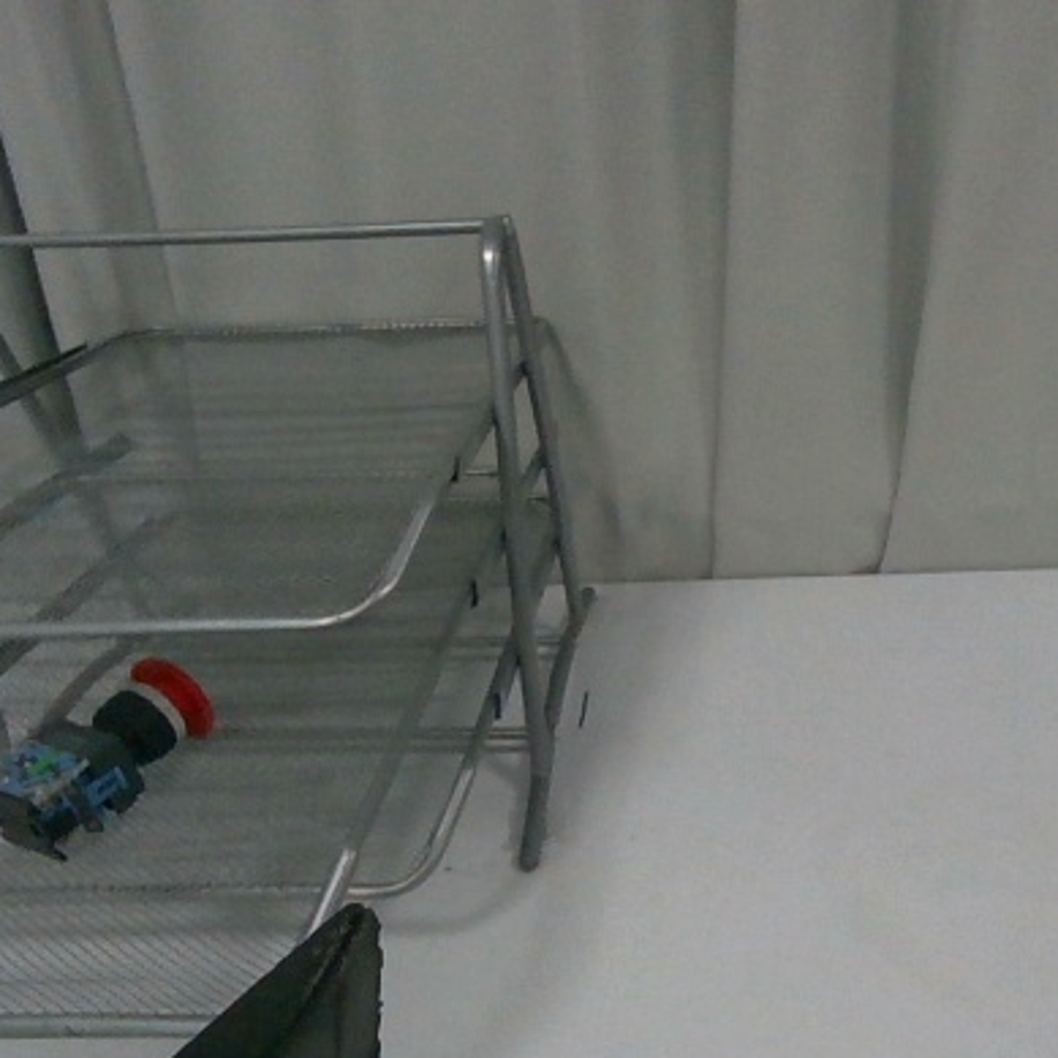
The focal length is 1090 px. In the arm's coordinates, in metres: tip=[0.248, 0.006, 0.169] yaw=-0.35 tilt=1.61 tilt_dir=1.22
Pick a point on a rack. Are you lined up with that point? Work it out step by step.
Rack: pixel (534, 708)
Going straight down, the gripper lands: below the image
Offset right in the image ≈ -0.094 m
Offset up in the image ≈ 0.385 m
Image right, in the arm's axes = (cos(yaw), sin(yaw)) = (cos(-0.35), sin(-0.35)) = (0.939, -0.343)
Image up, in the arm's axes = (-sin(yaw), cos(yaw)) = (0.343, 0.939)
Move = offset right × image right + offset up × image up = -0.094 × (0.939, -0.343) + 0.385 × (0.343, 0.939) = (0.044, 0.394) m
Goal = tip + move = (0.248, 0.006) + (0.044, 0.394) = (0.292, 0.400) m
Length of the move = √(0.044² + 0.394²) = 0.396 m
Lined up (within 0.02 m)? 0.396 ≥ 0.02, so no
